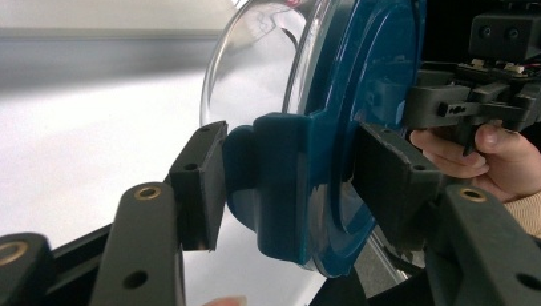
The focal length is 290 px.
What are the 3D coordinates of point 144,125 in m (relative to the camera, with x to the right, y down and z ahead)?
(-0.108, -0.023, 0.246)

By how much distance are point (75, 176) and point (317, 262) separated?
0.568ft

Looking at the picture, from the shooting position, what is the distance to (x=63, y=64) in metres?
0.227

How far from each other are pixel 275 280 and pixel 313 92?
0.673 feet

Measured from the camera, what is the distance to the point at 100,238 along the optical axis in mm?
70

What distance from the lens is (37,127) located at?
194mm

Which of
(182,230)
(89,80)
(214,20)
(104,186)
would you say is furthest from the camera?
(214,20)

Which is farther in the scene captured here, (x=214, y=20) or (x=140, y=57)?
(x=214, y=20)

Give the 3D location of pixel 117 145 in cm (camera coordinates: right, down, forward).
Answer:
(-11.8, -0.6, 22.3)

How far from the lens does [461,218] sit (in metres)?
0.061

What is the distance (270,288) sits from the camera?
0.244 metres

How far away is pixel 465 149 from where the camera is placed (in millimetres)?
219

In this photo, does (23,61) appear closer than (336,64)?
No

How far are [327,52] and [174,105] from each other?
0.216 m

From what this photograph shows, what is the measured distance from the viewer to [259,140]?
0.093m

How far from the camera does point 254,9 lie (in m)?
0.134

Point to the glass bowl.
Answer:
(258, 65)

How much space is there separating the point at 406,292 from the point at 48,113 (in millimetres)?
480
